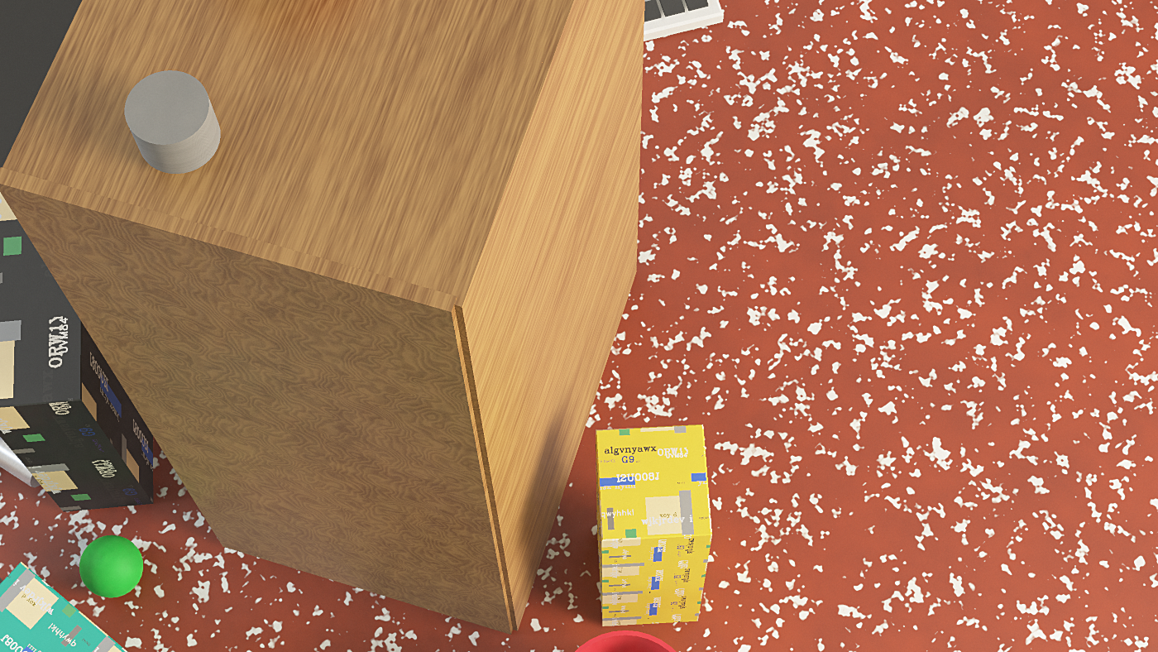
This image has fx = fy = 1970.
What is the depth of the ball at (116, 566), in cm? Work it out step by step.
True size ≈ 4.2 cm
Endpoints: (79, 566), (142, 566)
Apparent size = 142 - 79 = 63 px
Depth = focal length × true size / apparent size = 1970 × 4.2 / 63 = 131.3 cm
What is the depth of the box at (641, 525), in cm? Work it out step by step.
True size ≈ 6.8 cm
Endpoints: (597, 528), (711, 522)
Apparent size = √((711 - 597)² + (528 - 522)²) = 114 px
Depth = focal length × true size / apparent size = 1970 × 6.8 / 114 = 117.5 cm
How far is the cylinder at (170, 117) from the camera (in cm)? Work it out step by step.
True size ≈ 4.5 cm
Endpoints: (152, 74), (193, 169)
Apparent size = √((193 - 152)² + (169 - 74)²) = 103 px
Depth = focal length × true size / apparent size = 1970 × 4.5 / 103 = 86.1 cm
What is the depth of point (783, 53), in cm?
153.0
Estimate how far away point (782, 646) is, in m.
1.348
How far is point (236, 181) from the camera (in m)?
0.865
